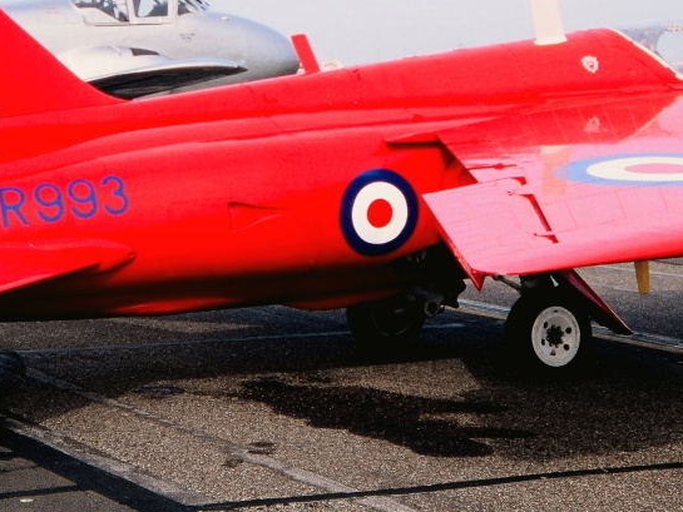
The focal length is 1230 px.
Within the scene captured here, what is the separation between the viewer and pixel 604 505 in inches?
259

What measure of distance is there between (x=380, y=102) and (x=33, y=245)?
3109 mm

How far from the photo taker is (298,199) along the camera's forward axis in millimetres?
8730

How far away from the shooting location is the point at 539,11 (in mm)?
10423

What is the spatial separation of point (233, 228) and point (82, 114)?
4.50 feet

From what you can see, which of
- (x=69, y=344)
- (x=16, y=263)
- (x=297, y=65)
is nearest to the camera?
(x=16, y=263)

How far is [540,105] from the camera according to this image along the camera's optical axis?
10.0 meters

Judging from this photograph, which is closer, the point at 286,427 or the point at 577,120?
the point at 286,427

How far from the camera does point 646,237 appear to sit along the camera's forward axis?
7.85m

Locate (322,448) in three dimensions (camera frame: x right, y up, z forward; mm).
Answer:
(-116, -1195, 7696)

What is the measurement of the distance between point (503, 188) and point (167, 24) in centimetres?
1404

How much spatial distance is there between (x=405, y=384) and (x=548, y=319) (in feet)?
3.99

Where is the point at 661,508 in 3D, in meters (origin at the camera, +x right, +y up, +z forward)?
(1.68, -1.33, 6.53)

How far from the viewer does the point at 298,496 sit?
263 inches

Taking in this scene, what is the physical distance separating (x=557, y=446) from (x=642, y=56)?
4.11m

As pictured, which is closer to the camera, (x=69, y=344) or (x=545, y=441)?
(x=545, y=441)

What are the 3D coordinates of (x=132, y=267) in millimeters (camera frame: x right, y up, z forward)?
(-1390, -73, 8220)

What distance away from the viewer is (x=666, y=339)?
11382mm

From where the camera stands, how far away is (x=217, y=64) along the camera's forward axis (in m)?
21.7

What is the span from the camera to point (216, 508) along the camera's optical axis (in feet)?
21.2

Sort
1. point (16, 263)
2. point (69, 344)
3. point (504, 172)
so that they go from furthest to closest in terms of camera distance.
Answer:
point (69, 344), point (504, 172), point (16, 263)

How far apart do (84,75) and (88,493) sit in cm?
1480

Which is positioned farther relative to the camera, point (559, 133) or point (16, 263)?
point (559, 133)
